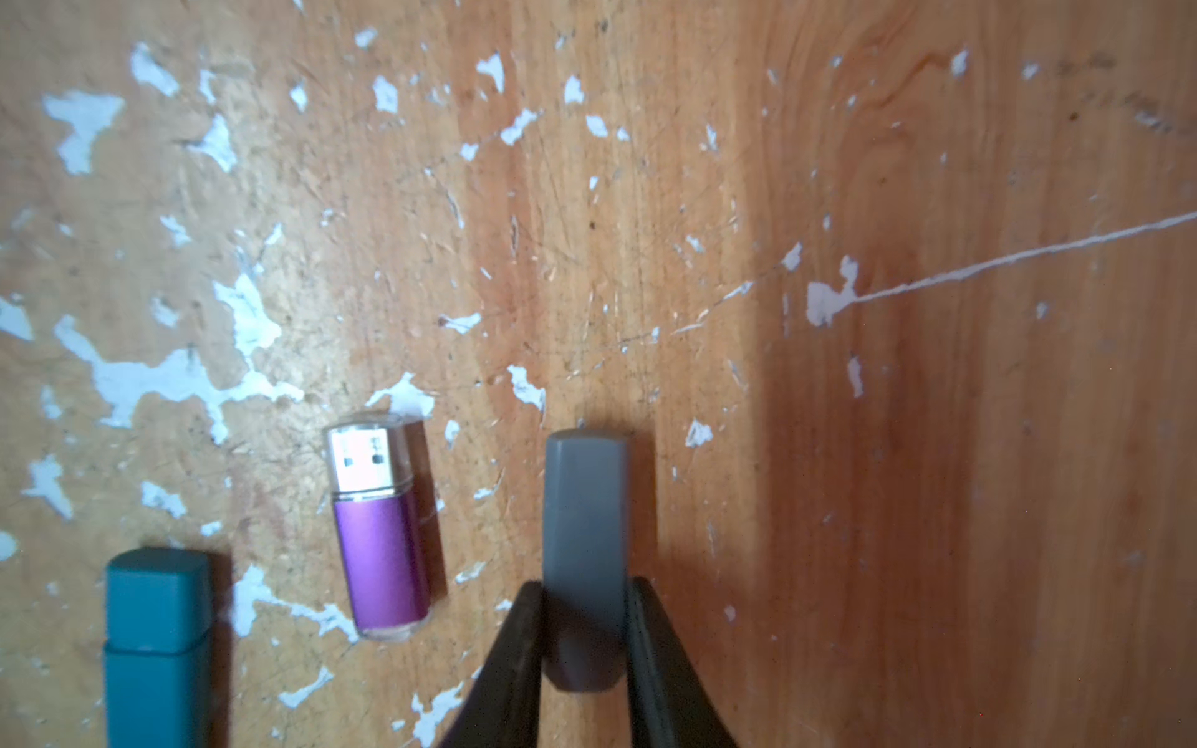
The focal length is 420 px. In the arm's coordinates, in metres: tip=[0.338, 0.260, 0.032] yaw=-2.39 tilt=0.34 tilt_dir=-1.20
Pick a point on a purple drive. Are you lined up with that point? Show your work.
Purple drive: pixel (381, 557)
Where the gripper would land: (590, 606)
Error right in the picture ≈ -0.048 m
Error up in the picture ≈ 0.007 m
Picture right, in the arm's axes = (cos(yaw), sin(yaw)) = (cos(-2.39), sin(-2.39)) = (-0.731, -0.683)
Picture up, in the arm's axes = (-sin(yaw), cos(yaw)) = (0.683, -0.731)
Move = error right * picture right + error up * picture up = -0.048 * (-0.731, -0.683) + 0.007 * (0.683, -0.731) = (0.040, 0.028) m
Goal = tip + move = (0.338, 0.260) + (0.040, 0.028) = (0.378, 0.288) m
Length of the move = sqrt(0.040^2 + 0.028^2) = 0.049 m
Lined up (within 0.02 m)? 0.049 >= 0.02, so no
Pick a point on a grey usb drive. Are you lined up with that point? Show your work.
Grey usb drive: pixel (586, 517)
Where the gripper would land: (590, 606)
Error right in the picture ≈ -0.001 m
Error up in the picture ≈ 0.020 m
Picture right, in the arm's axes = (cos(yaw), sin(yaw)) = (cos(-2.39), sin(-2.39)) = (-0.731, -0.683)
Picture up, in the arm's axes = (-sin(yaw), cos(yaw)) = (0.683, -0.731)
Move = error right * picture right + error up * picture up = -0.001 * (-0.731, -0.683) + 0.020 * (0.683, -0.731) = (0.014, -0.014) m
Goal = tip + move = (0.338, 0.260) + (0.014, -0.014) = (0.352, 0.246) m
Length of the move = sqrt(0.014^2 + (-0.014)^2) = 0.01980 m
Lined up (within 0.02 m)? 0.01980 < 0.02, so yes
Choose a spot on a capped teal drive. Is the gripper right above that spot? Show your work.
Capped teal drive: pixel (160, 640)
Where the gripper would land: (590, 606)
Error right in the picture ≈ -0.099 m
Error up in the picture ≈ -0.009 m
Picture right, in the arm's axes = (cos(yaw), sin(yaw)) = (cos(-2.39), sin(-2.39)) = (-0.731, -0.683)
Picture up, in the arm's axes = (-sin(yaw), cos(yaw)) = (0.683, -0.731)
Move = error right * picture right + error up * picture up = -0.099 * (-0.731, -0.683) + (-0.009) * (0.683, -0.731) = (0.066, 0.074) m
Goal = tip + move = (0.338, 0.260) + (0.066, 0.074) = (0.404, 0.334) m
Length of the move = sqrt(0.066^2 + 0.074^2) = 0.099 m
Lined up (within 0.02 m)? 0.099 >= 0.02, so no
